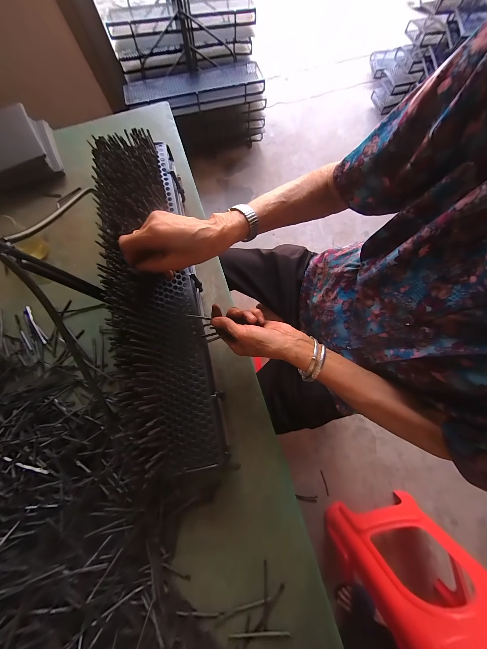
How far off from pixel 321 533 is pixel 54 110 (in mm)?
2363

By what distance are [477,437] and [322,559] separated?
100.2 cm

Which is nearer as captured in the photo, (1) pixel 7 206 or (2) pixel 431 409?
(2) pixel 431 409

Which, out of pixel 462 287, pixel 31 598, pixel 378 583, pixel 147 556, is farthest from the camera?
pixel 378 583

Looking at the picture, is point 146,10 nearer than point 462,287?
No

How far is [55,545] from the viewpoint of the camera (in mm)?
302

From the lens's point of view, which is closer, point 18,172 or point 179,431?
point 179,431

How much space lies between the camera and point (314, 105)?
1.332 m

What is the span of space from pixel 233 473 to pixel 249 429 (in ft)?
0.257

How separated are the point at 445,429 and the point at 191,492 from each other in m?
0.390

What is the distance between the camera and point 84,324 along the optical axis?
439 mm

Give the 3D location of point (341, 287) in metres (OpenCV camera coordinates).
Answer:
(0.170, -0.065, 0.366)

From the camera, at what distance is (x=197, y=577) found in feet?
1.151

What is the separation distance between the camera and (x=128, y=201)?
360mm

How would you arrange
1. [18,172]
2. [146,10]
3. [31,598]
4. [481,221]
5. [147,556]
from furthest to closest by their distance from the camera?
1. [146,10]
2. [18,172]
3. [147,556]
4. [31,598]
5. [481,221]

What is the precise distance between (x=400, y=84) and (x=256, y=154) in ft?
3.013

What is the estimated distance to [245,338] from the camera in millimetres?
303

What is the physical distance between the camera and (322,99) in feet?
4.476

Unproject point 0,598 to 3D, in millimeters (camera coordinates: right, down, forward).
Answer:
(-294, 333, 255)

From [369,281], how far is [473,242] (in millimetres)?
117

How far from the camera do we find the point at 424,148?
19.9 cm

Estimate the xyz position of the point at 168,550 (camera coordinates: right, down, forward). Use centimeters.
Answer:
(-12.5, 37.7, 35.1)

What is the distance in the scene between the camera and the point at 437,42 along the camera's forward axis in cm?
108.4
